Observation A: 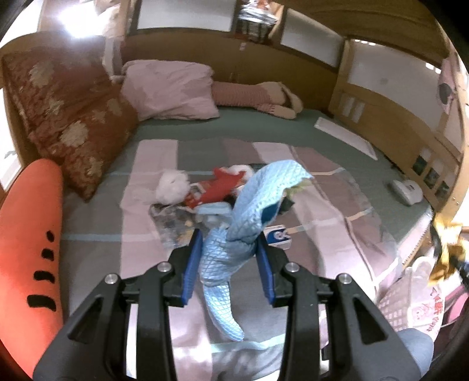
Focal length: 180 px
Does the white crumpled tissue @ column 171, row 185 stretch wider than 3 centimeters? yes
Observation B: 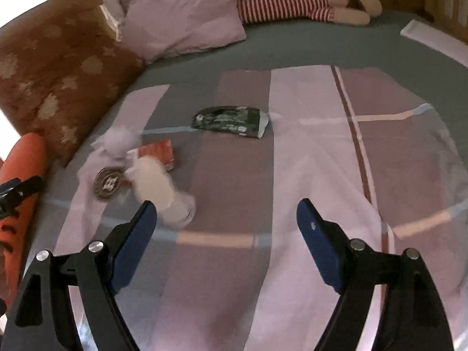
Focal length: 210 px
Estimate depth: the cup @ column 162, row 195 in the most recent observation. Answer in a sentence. The cup @ column 162, row 195 in the most recent observation sits about 21.0 centimeters away.
